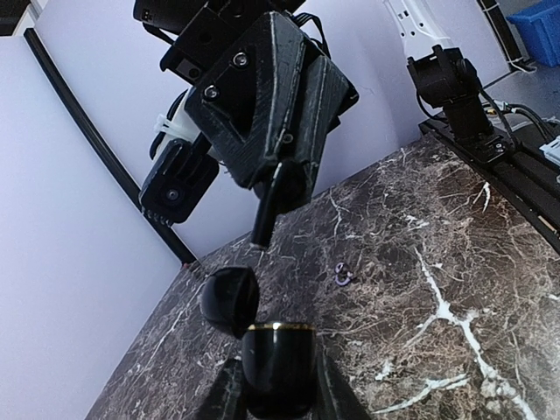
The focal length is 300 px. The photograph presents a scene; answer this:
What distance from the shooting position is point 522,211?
0.739ft

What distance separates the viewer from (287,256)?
481 mm

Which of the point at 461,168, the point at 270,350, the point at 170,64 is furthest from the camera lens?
the point at 461,168

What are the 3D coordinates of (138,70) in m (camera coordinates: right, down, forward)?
(-0.341, -0.357, 0.655)

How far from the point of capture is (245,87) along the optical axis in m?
0.127

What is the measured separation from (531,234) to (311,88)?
24.4 cm

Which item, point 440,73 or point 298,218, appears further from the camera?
point 298,218

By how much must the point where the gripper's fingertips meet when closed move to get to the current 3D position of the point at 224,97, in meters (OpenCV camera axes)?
(-0.025, -0.106, 0.038)

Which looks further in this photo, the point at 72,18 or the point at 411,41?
the point at 72,18

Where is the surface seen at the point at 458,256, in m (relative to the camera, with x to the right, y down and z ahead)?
(0.178, 0.044, 0.247)

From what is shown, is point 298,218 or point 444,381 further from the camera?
point 298,218

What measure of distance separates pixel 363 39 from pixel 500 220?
1.528 ft

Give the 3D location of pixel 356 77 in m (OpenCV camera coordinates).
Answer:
(0.175, -0.280, 0.572)

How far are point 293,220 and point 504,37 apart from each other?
63.0 centimetres

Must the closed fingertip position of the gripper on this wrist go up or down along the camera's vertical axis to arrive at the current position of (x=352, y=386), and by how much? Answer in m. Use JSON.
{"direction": "down", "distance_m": 0.086}

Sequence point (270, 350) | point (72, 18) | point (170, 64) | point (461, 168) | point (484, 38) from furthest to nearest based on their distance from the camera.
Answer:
point (72, 18) > point (484, 38) > point (461, 168) > point (170, 64) > point (270, 350)

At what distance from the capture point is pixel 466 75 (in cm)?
30.7

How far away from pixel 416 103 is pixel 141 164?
0.715 metres

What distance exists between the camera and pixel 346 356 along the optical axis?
0.240 meters

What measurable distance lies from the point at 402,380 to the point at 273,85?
0.214 m

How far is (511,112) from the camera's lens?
338mm

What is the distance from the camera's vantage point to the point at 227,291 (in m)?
0.082

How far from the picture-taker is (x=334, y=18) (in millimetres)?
523

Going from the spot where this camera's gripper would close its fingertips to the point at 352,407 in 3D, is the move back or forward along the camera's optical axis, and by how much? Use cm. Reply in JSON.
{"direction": "back", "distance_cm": 3.2}

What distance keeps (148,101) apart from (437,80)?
0.654 metres

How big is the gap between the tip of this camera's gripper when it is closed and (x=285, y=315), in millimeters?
268

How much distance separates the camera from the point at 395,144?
0.619m
